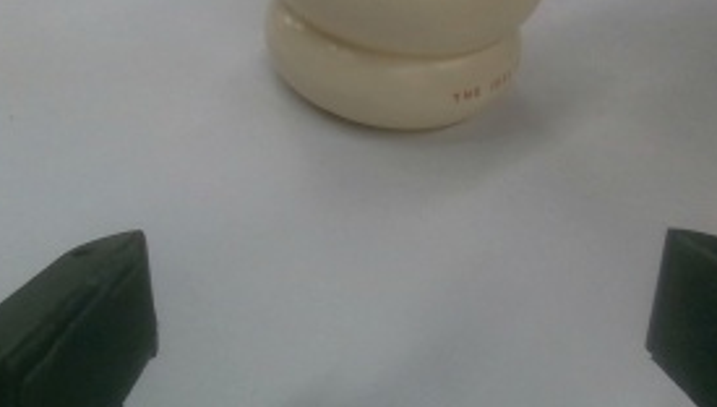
Pick the farther one: pixel x=449, y=348 or pixel x=183, y=144.
pixel x=183, y=144
Depth reading at pixel x=632, y=290, in centimetres? Number only.
17.8
Please estimate how far pixel x=259, y=32 lies from the holder at x=408, y=11. Measure in centimetres. Number only.
10.1
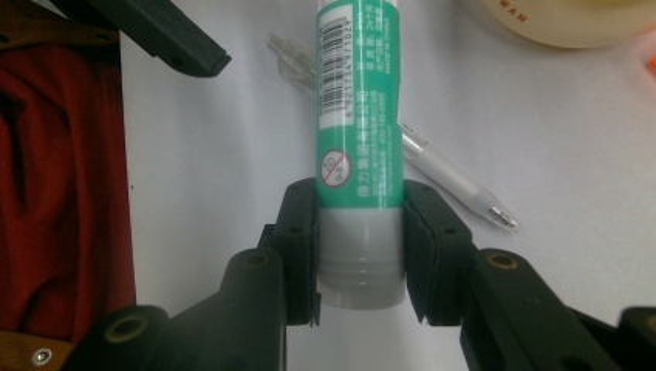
Pick the farther one: pixel x=327, y=142 or pixel x=475, y=218.
pixel x=475, y=218
Depth reading at pixel x=99, y=54, in centimetres? Number only.
30.0
Please estimate how far pixel x=562, y=203 lies from pixel x=242, y=39. Measure in centimetres. Number only.
17.6
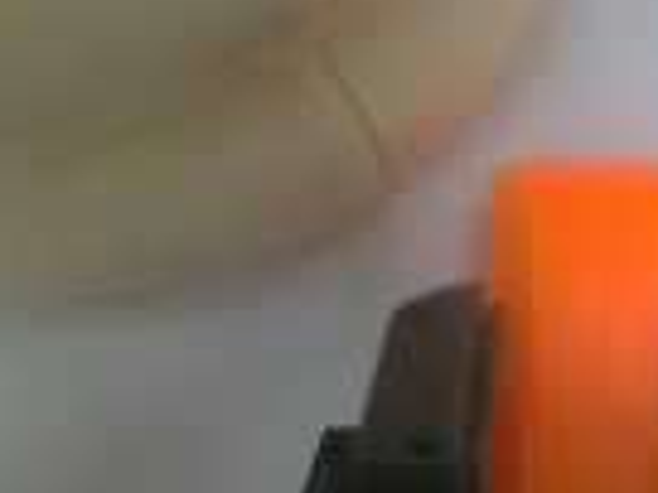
Pick the farther one: the orange marker at x=602, y=384 or pixel x=249, y=471.
pixel x=249, y=471
Depth reading at pixel x=321, y=355, in centimetres? Number only.
11.6
Please estimate how far pixel x=292, y=364 lies from the orange marker at x=602, y=384. Measure in centimetres. Number only.
4.3
